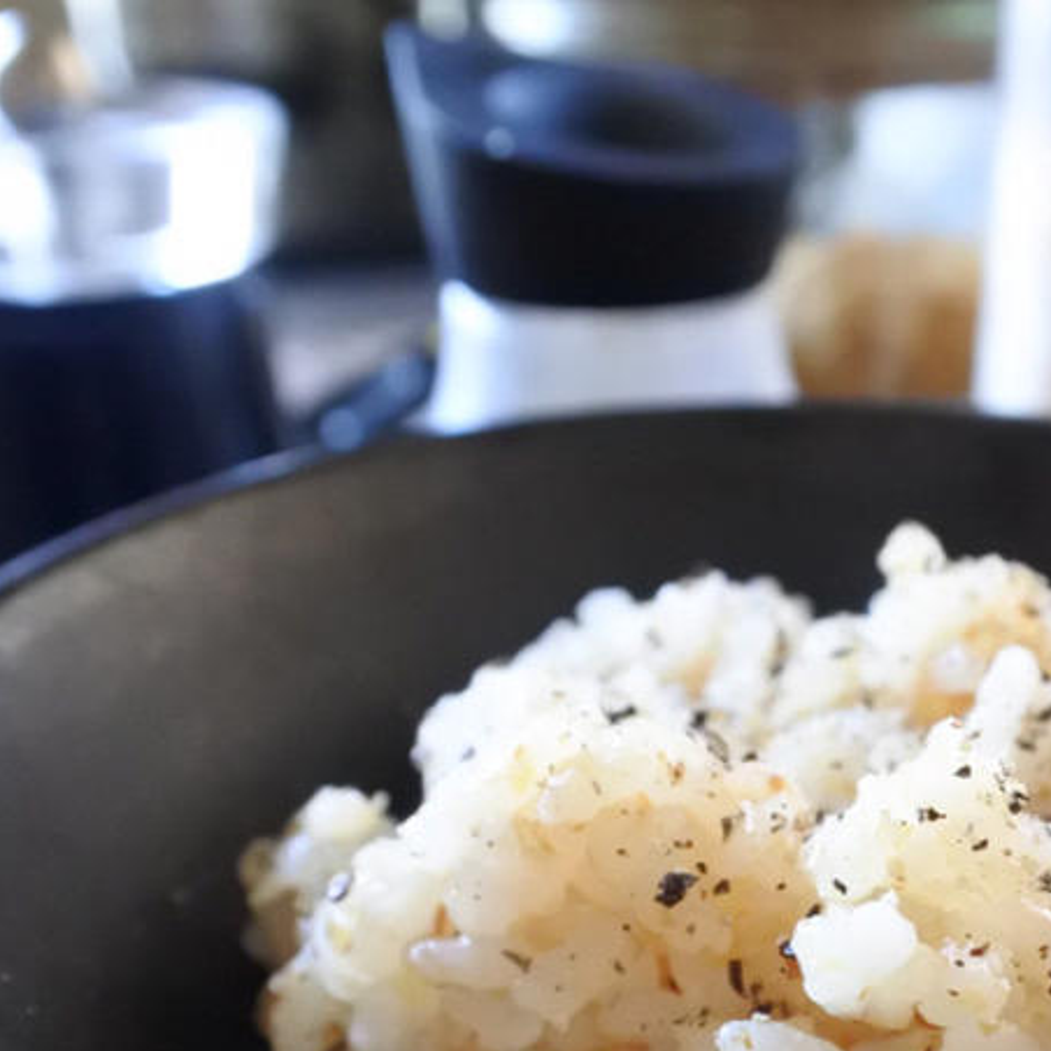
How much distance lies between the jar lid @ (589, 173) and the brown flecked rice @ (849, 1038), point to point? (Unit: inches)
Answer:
5.6
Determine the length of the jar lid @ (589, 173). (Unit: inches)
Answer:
1.9
